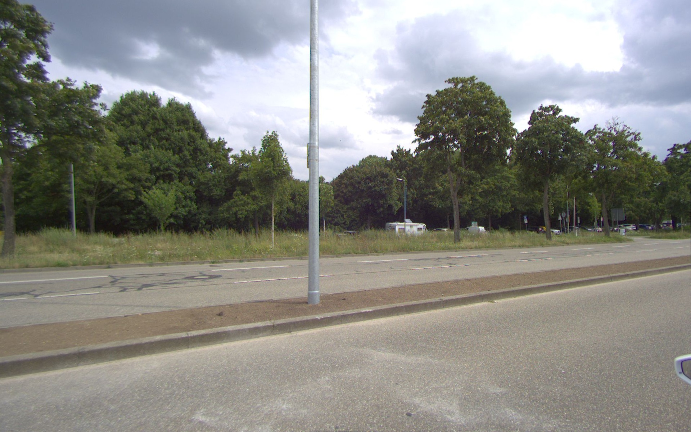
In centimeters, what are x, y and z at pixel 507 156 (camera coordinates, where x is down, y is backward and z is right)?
(-437, -2591, 1163)

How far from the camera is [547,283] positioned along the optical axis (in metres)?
7.80

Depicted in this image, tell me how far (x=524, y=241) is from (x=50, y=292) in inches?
1132

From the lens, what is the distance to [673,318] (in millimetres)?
5626

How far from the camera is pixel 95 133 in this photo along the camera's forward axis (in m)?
15.2

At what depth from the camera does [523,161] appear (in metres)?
31.5

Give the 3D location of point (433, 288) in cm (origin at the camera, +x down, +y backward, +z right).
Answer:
(134, -705, 170)

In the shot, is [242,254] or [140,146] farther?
[140,146]

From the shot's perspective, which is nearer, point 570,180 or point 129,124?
point 129,124

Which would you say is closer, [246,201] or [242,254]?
[242,254]

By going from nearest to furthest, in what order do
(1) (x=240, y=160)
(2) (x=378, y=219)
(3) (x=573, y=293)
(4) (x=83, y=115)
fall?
(3) (x=573, y=293) < (4) (x=83, y=115) < (1) (x=240, y=160) < (2) (x=378, y=219)

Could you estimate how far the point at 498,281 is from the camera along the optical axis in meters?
7.92

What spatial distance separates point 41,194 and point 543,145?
42.9 metres

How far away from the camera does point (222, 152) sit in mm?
40462

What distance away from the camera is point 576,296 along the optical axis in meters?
7.09

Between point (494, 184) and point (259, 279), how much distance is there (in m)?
55.6

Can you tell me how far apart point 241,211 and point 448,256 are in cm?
2397

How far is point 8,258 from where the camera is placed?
42.1ft

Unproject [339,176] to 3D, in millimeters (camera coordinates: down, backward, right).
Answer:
(-5162, -45803, -1156)

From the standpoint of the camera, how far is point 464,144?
83.2ft

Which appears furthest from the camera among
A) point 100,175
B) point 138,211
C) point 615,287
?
point 138,211

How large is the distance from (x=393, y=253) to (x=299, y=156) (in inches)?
550

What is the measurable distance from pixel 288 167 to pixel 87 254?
937 centimetres
